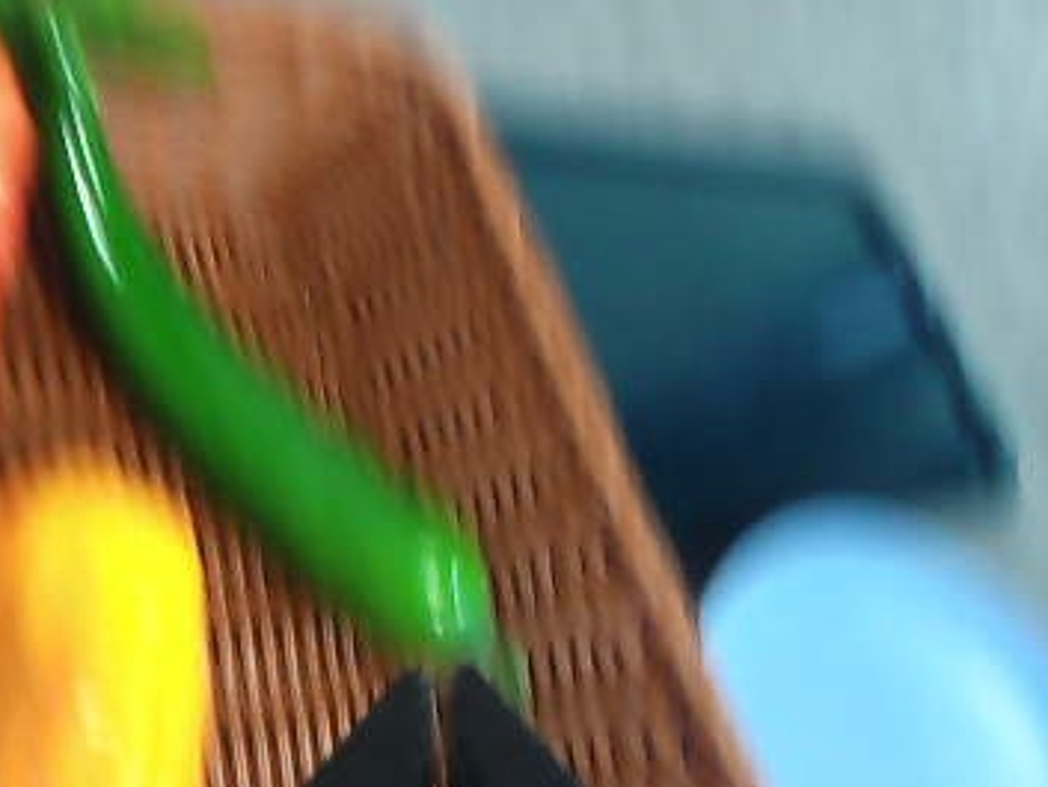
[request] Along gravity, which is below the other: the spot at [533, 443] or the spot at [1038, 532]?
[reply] spot at [1038, 532]
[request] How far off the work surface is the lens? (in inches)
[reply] 10.8
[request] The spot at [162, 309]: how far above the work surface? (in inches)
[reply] 1.5
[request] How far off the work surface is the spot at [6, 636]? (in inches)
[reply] 2.2
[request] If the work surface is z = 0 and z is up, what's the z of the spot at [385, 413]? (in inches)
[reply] 0.9
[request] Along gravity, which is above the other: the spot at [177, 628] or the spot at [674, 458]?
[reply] spot at [177, 628]
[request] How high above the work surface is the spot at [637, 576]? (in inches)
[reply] 2.5
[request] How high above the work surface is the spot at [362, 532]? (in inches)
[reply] 1.8
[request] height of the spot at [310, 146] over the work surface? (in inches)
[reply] 1.3
